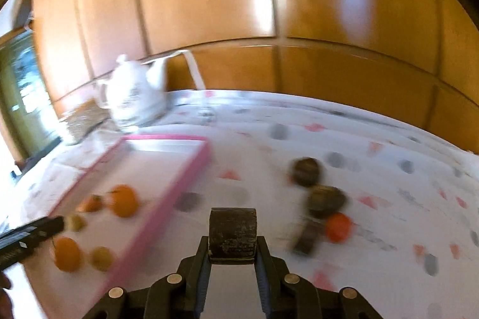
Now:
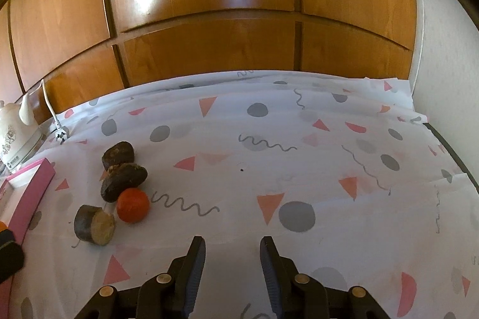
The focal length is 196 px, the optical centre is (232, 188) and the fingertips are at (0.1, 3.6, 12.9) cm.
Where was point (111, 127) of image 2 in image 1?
[281, 132]
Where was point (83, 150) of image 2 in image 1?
[247, 145]
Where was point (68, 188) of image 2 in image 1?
[239, 181]
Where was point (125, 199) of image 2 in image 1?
[339, 222]
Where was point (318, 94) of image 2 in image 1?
[445, 166]
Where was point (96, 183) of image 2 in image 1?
[281, 189]
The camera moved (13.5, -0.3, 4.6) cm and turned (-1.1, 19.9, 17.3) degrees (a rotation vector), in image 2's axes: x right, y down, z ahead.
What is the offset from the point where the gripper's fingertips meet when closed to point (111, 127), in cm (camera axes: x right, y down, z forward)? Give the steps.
Match in image 1: (281, 132)
Lens distortion: too large to triangulate
Estimated depth ≈ 25.6 cm
Right of the camera ≈ -19.1 cm
Down from the camera ≈ -9.7 cm
Offset = (right, down, depth) - fingertips = (-19.1, -9.7, 25.6) - (0.1, 3.6, 12.9) = (-19.2, -13.3, 12.7) cm
If I closed now, would that point be between the fingertips? no
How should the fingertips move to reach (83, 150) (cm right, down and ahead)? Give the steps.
Match in image 1: (247, 145)
Lens distortion: too large to triangulate
Estimated depth ≈ 23.3 cm
Right of the camera ≈ -23.0 cm
Down from the camera ≈ -5.9 cm
Offset = (right, down, depth) - fingertips = (-23.0, -5.9, 23.3) - (0.1, 3.6, 12.9) = (-23.1, -9.5, 10.4) cm
If I closed now, would that point be between the fingertips? no
